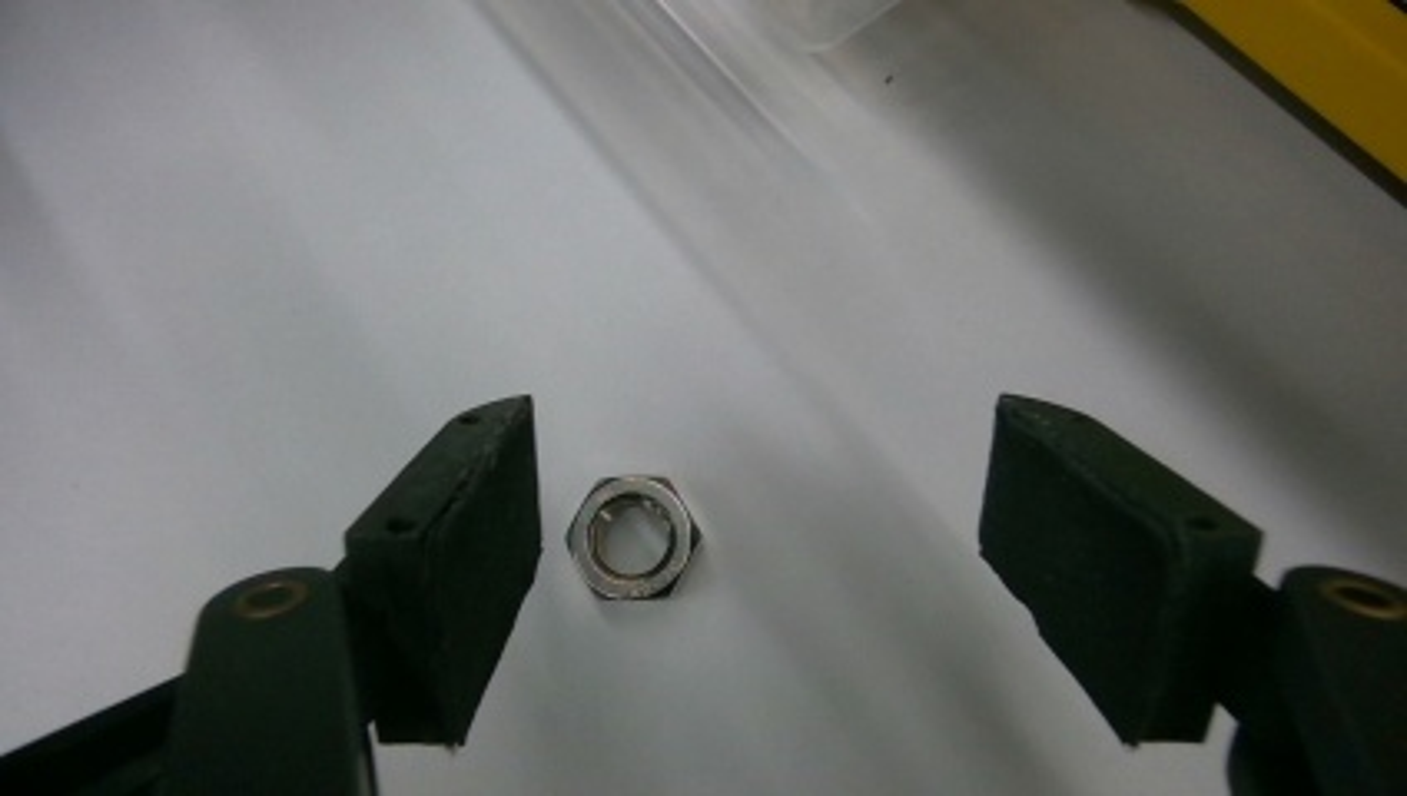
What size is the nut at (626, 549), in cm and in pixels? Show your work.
Physical span ~ 2.4 cm
Edge pixels: (601, 596), (664, 480)
Span in pixels = sqrt((664 - 601)**2 + (596 - 480)**2) = 132 px
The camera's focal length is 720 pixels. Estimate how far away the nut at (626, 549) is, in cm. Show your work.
Distance = focal length * physical span / span in pixels = 720 * 2.4 / 132 = 13.1 cm
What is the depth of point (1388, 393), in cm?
13.4
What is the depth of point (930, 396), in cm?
13.9
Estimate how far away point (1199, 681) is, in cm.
6.8
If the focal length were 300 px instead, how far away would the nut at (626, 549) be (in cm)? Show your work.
Distance = focal length * physical span / span in pixels = 300 * 2.4 / 132 = 5.5 cm
